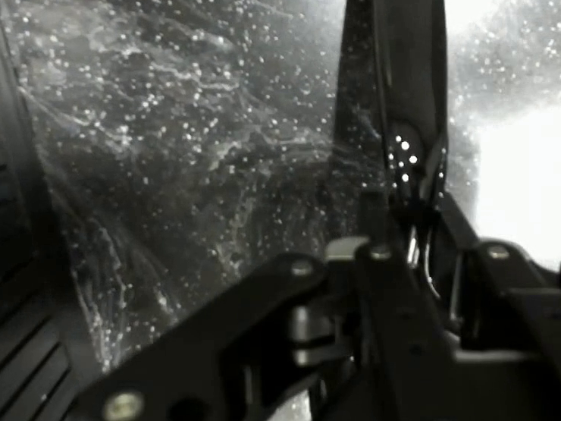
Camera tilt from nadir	14 degrees
